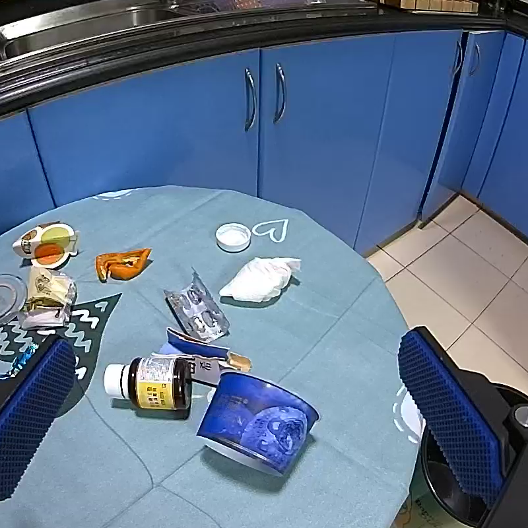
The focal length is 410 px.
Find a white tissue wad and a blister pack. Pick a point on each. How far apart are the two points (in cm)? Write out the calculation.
White tissue wad: at (260, 280), depth ≈ 40.2 cm
Blister pack: at (198, 309), depth ≈ 39.6 cm
Difference across the image ≈ 6.8 cm
Depth difference = 40.2 - 39.6 = 0.6 cm
Distance = sqrt(difference across the image^2 + depth difference^2) = sqrt(6.8^2 + 0.6^2) = 6.8 cm
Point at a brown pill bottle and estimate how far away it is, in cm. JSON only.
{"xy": [148, 383], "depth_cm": 29.3}
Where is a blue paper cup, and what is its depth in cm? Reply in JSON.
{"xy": [257, 424], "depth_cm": 23.8}
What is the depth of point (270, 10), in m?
0.661
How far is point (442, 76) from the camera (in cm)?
97.2
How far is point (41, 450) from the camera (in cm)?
27.7
